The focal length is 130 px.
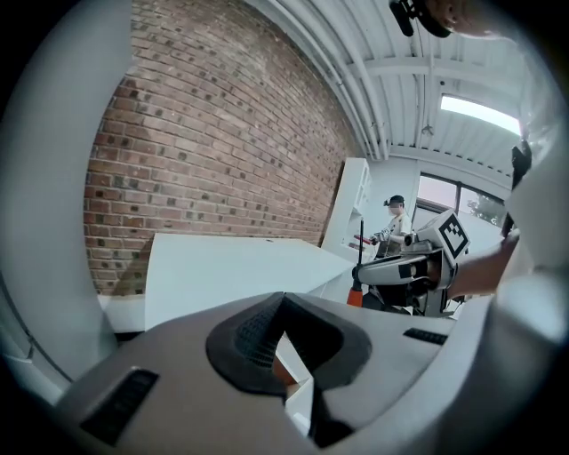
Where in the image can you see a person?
(395, 219)

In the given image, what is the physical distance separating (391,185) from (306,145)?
6.902 ft

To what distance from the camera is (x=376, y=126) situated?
1.457 meters

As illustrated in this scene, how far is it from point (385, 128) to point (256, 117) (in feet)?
7.518

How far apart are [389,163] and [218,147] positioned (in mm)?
2983

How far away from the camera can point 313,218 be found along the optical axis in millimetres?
1557

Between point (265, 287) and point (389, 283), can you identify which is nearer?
point (389, 283)

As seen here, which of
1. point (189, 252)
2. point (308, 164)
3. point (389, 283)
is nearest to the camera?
point (389, 283)

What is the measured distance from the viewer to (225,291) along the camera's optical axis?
40.0 cm

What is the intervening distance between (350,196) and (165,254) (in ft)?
5.917

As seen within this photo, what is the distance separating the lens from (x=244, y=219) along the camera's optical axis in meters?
0.921

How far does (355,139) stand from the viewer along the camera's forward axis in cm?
183.9

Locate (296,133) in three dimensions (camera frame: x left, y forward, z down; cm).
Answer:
(-10.6, 100.7, -81.1)

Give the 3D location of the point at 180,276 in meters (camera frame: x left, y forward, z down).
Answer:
(0.343, 0.370, 0.161)

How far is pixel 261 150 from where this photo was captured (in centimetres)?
84.9

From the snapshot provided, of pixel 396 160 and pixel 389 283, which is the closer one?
pixel 389 283

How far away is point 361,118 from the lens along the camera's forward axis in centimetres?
139.3

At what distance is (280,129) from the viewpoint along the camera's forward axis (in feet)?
2.916
